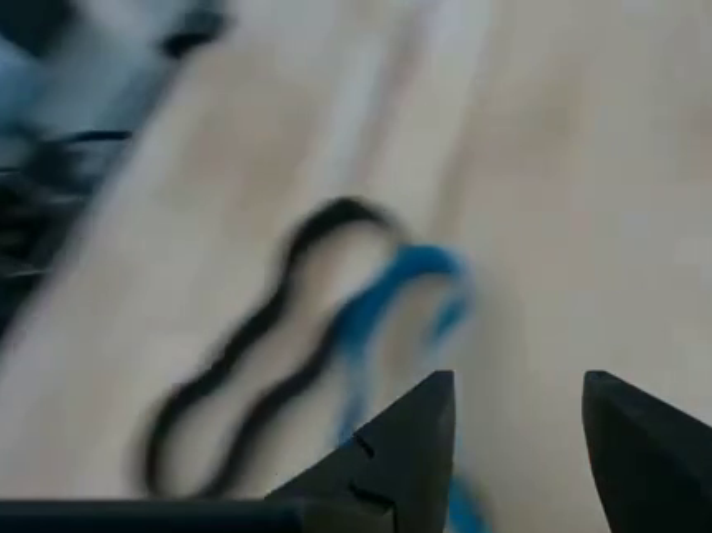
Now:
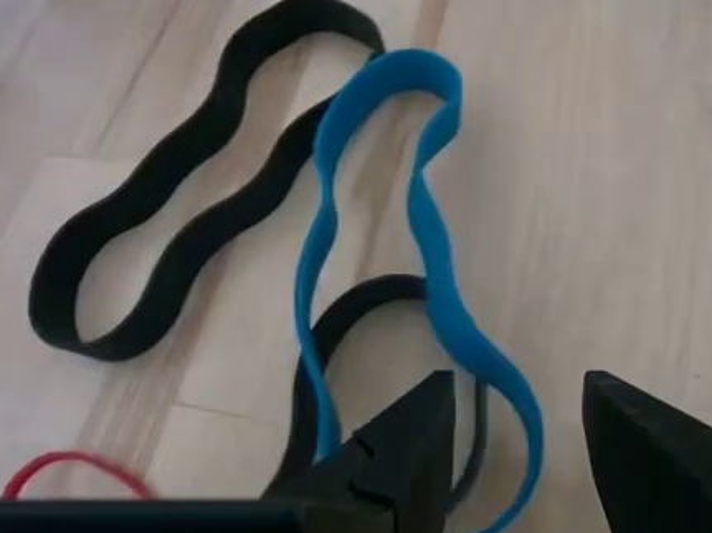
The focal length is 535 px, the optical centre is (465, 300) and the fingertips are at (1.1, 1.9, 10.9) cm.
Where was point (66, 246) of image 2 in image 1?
[155, 416]
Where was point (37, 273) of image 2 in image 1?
[132, 437]
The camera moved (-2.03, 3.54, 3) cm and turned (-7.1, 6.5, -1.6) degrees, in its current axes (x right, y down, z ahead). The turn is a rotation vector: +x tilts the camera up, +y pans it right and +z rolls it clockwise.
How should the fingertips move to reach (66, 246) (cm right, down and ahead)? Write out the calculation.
In image 1: (155, 416)
Lens distortion: small
With the camera's turn undone = (155, 416) rotated by (7.1, -6.5, 1.6) degrees = (72, 344)
Shift in y = 344 − 246 = 98 px
Pixels from centre = 344 − 300 = 44 px
Depth = (focal length × move down − pixels from centre × move ahead) / shift = (535 × 3.54 − 44 × 3) / 98 = (1893.9 − 132) / 98 = 1761.9 / 98 = 18.0 cm
Right of the camera ≈ -13.6 cm
Down from the camera ≈ -1.8 cm
Offset = (right, down, depth) − fingertips = (-13.6, -1.8, 18.0) − (1.1, 1.9, 10.9) = (-14.7, -3.7, 7.1) cm
Between the fingers? no
